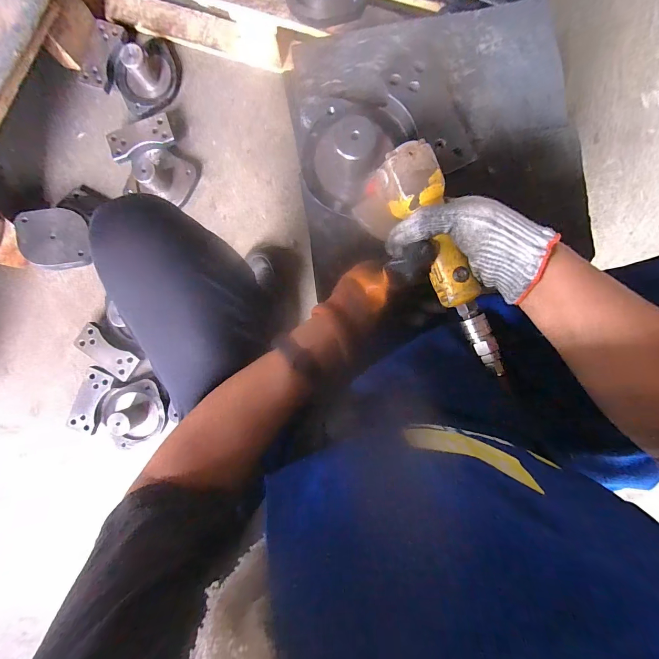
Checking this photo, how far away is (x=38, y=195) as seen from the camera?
2.547ft

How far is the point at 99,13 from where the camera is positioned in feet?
2.45

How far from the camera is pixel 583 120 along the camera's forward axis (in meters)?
0.73

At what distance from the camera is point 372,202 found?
373 millimetres

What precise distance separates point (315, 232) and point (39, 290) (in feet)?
2.35

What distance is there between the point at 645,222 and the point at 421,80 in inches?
26.67

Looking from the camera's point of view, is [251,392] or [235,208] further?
[235,208]

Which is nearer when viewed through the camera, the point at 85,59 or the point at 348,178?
the point at 348,178

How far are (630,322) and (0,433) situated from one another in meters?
1.19

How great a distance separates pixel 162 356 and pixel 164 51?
0.83 m

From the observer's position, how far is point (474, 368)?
31.4 centimetres

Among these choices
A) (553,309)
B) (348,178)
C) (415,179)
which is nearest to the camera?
(553,309)

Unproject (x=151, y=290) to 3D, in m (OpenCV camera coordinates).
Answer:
(-0.167, -0.036, 0.307)

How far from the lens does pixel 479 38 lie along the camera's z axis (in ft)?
1.43

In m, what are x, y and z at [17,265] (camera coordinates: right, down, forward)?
(-0.694, -0.143, 0.731)

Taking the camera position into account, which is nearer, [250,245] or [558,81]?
[558,81]

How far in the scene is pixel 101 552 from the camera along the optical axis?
0.705ft

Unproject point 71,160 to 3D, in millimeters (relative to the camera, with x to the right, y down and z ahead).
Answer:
(-606, -397, 771)

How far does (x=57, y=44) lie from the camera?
0.68m

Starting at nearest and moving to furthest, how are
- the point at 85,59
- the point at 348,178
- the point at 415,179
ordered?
the point at 415,179 → the point at 348,178 → the point at 85,59

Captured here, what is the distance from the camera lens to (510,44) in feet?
1.41

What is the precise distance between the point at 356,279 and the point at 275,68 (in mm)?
635

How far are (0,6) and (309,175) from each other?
0.76 meters
